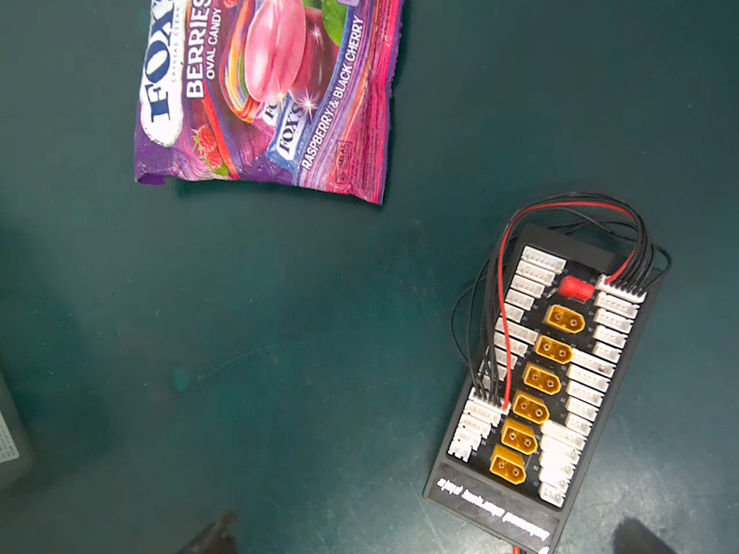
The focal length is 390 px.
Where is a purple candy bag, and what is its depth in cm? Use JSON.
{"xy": [271, 90], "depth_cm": 20.2}
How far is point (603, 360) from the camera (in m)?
0.180
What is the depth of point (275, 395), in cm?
23.0
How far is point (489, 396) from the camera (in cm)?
18.4
